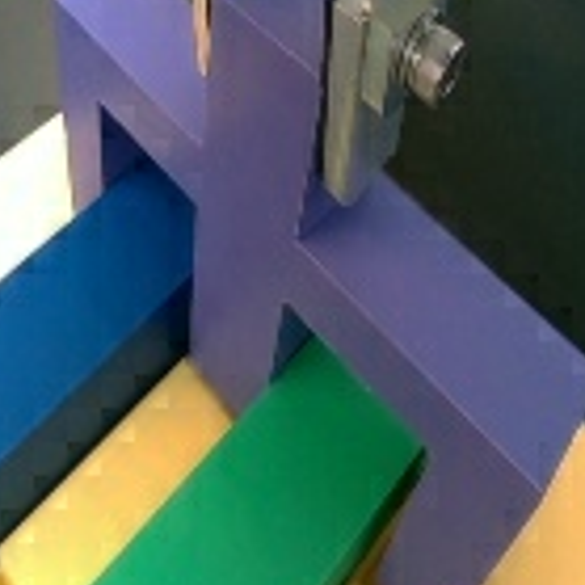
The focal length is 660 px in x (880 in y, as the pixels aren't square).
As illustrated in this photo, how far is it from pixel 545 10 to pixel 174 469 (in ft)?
0.611

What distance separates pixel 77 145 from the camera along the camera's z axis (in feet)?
0.677

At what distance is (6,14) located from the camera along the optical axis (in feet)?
1.169

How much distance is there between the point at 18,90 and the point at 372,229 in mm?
252

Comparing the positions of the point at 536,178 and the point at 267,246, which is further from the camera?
the point at 536,178

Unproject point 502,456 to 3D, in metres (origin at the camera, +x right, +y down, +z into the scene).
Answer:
(0.040, 0.023, 0.129)

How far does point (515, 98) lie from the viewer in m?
0.270

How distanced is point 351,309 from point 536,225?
16.6cm

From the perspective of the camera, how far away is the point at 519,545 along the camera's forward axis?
0.641 ft

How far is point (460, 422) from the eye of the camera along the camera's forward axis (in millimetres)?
133

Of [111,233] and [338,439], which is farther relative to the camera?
[111,233]

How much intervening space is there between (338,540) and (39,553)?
84mm

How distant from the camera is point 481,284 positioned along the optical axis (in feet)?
0.483

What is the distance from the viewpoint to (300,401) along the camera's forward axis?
18.0 centimetres

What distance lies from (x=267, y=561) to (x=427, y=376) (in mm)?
56

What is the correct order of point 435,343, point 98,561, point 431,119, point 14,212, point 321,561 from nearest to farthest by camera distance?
point 435,343, point 321,561, point 98,561, point 14,212, point 431,119

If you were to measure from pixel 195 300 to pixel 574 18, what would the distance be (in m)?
0.163

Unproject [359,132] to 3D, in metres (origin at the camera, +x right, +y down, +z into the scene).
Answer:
(0.013, -0.023, 0.124)

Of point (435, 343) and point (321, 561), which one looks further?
point (321, 561)

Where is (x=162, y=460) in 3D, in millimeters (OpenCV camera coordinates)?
(-39, 38, 197)

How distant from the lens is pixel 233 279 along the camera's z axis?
0.566 ft

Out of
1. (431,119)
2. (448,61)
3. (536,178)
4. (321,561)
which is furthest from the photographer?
(431,119)

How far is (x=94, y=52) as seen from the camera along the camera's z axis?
17.5cm
